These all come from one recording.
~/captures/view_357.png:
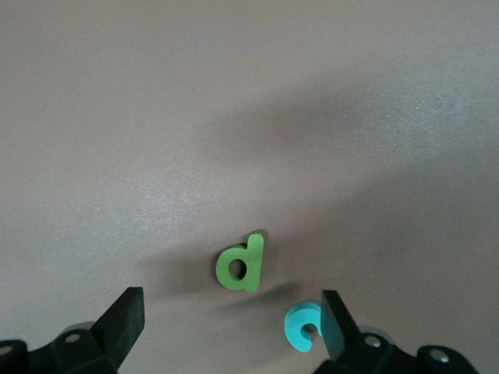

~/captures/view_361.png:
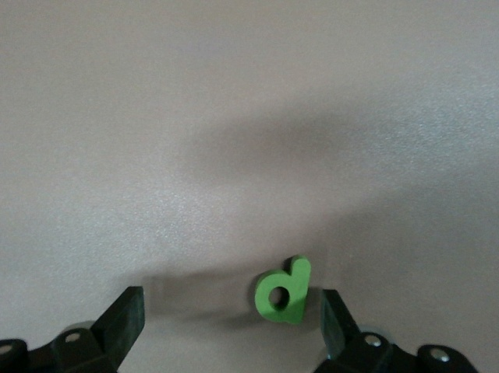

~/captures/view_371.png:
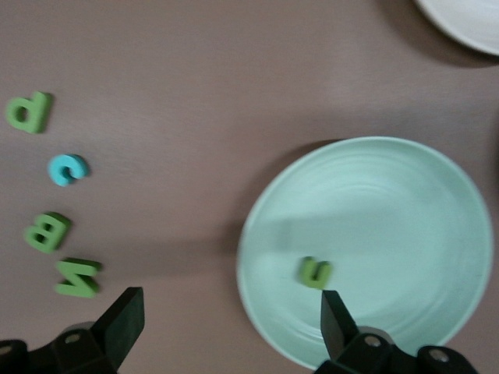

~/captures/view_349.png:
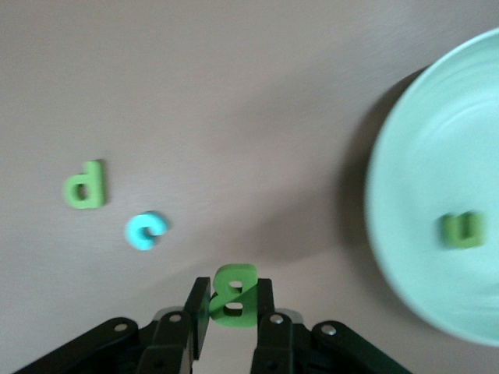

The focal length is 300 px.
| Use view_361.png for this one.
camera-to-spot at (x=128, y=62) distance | 15 cm |
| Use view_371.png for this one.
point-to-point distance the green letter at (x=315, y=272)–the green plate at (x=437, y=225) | 11 cm |
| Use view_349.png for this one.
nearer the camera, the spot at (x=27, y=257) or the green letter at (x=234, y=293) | the green letter at (x=234, y=293) |
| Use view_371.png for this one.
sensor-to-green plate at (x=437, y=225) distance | 25 cm |
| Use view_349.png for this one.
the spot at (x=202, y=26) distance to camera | 20 cm |
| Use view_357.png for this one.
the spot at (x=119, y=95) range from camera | 17 cm |
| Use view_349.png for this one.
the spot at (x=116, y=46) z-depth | 20 cm |
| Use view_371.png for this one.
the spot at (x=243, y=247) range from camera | 22 cm |
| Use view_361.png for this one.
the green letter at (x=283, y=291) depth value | 15 cm |
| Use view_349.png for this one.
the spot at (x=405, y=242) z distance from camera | 20 cm |
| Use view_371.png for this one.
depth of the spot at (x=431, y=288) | 26 cm |
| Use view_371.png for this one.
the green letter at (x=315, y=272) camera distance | 25 cm |
